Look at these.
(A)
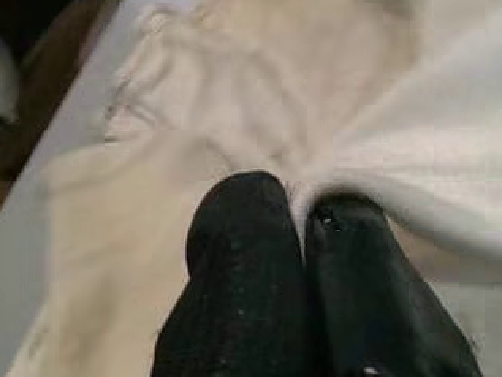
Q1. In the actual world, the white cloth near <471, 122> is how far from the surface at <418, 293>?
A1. approx 3.5 cm

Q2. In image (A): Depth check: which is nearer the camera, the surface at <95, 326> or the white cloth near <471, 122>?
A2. The closer one is the white cloth near <471, 122>.

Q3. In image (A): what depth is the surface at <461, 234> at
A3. I'd say 8.2 cm.

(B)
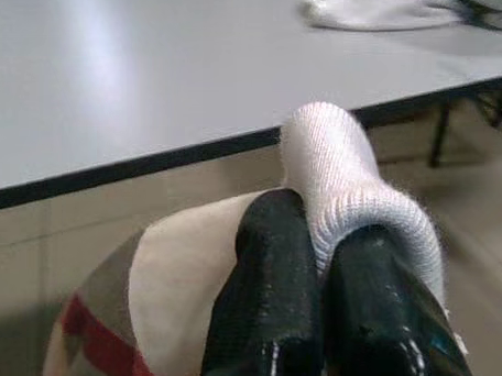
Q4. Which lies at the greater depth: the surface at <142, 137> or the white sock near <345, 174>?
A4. It's the surface at <142, 137>.

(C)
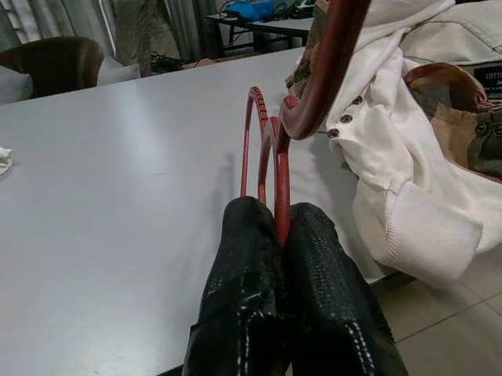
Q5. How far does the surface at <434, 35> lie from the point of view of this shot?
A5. 34.4 cm from the camera.

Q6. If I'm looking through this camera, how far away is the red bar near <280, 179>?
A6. It's roughly 8.8 cm from the lens.

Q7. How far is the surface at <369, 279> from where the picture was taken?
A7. Estimated at 18.8 cm.

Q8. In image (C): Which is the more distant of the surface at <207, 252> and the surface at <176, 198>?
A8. I think the surface at <176, 198>.

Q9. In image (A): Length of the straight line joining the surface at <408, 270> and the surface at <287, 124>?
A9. That's roughly 22.2 cm.

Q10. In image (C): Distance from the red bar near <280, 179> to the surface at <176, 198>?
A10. Approximately 21.3 cm.

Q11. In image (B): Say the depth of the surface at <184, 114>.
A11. 38.5 cm or so.

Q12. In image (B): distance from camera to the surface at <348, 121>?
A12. 9.7 cm.

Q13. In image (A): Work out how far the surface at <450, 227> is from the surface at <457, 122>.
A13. Approximately 1.9 cm.

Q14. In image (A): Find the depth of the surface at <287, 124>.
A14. 29.1 cm or so.

